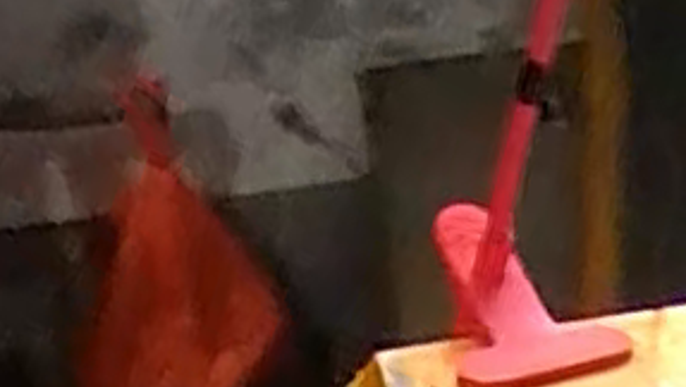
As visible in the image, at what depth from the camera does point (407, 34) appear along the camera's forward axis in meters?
1.58

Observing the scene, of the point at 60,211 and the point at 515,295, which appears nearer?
the point at 515,295

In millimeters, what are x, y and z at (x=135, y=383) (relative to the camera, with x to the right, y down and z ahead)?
(-226, 207, 1548)

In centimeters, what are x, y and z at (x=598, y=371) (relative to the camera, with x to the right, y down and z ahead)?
(10.2, 7.1, 55.7)

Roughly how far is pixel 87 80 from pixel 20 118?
3.12 inches

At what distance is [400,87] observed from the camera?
62.41 inches

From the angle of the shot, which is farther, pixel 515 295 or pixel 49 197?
pixel 49 197

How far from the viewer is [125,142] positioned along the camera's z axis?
4.936ft

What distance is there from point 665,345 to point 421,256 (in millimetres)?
1022

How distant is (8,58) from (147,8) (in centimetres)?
15.3

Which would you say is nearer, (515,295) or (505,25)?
(515,295)

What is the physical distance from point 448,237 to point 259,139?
3.164ft

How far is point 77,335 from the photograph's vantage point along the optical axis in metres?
1.56

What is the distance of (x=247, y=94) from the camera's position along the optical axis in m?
1.56

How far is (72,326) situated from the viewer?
1555mm

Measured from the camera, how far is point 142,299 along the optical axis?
1.52m

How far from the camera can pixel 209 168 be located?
5.267ft

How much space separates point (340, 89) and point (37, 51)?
12.91 inches

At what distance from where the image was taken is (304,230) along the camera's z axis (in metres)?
1.61

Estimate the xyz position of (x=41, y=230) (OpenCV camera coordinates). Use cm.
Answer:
(-31.9, 4.1, 153.4)

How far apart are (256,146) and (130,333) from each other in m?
0.25
